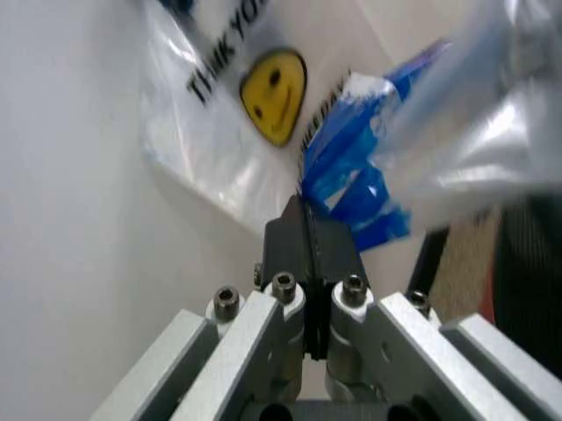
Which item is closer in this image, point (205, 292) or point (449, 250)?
point (205, 292)

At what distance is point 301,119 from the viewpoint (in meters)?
0.406

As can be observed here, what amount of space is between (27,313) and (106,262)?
78 mm

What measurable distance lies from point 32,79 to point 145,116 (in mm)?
109

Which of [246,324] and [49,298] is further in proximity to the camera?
[49,298]

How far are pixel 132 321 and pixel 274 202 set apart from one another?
0.196 m

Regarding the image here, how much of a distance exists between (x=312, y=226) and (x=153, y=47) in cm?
27.4

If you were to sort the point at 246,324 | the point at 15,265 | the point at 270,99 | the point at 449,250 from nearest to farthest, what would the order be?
the point at 246,324, the point at 15,265, the point at 270,99, the point at 449,250

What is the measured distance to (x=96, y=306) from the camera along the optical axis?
31.3cm

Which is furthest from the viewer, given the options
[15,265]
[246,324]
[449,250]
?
[449,250]

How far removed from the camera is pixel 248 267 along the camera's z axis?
1.276 feet

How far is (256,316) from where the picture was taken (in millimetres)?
78

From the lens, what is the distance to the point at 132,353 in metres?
0.331

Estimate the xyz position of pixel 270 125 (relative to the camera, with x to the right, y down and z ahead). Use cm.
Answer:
(-1.1, -8.3, 37.0)

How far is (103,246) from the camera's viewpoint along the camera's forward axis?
0.315 m

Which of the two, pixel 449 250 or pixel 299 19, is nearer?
pixel 299 19

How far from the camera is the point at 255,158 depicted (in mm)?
326

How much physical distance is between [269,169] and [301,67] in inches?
4.86

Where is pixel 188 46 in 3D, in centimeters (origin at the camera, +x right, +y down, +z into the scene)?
(-10.1, -13.9, 31.8)

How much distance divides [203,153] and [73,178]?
14.0 cm

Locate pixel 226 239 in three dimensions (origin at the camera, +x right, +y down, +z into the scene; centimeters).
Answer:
(-6.9, 2.8, 37.7)

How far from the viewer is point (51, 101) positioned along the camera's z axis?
291mm

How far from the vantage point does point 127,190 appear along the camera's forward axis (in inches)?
12.75
